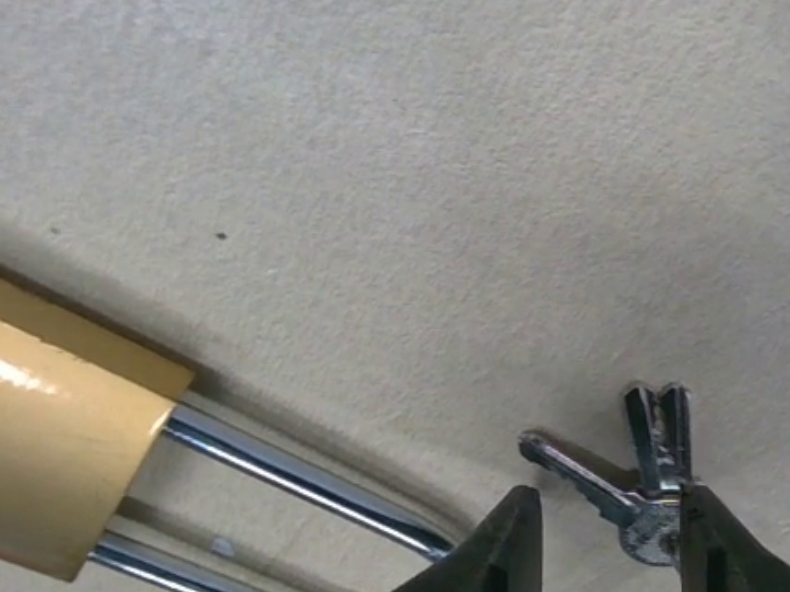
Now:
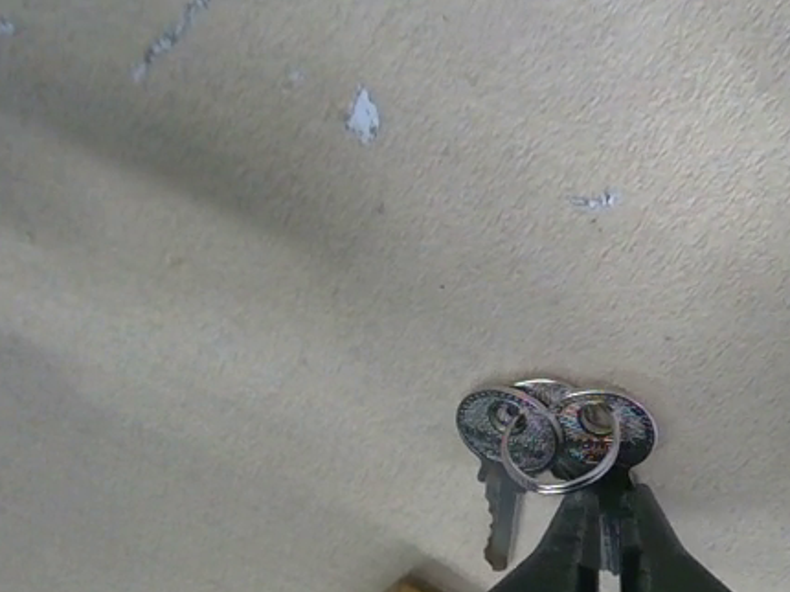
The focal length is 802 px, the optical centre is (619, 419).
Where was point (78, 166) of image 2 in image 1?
out of view
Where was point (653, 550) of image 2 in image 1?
on the gripper
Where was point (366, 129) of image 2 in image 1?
out of view
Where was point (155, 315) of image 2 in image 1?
out of view
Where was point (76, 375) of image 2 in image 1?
out of view
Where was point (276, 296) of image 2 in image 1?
out of view
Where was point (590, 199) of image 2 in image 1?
out of view
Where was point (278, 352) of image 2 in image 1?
out of view
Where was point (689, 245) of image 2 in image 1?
out of view
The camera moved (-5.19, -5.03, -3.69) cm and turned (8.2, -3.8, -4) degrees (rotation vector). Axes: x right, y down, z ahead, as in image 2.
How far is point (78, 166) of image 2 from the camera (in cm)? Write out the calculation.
Same point in image 1: out of view, so can't triangulate
Depth by eye ≈ 12.6 cm
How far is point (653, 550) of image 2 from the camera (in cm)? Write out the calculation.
Same point in image 1: it moves with the camera, so can't triangulate
Depth by eye ≈ 10.9 cm
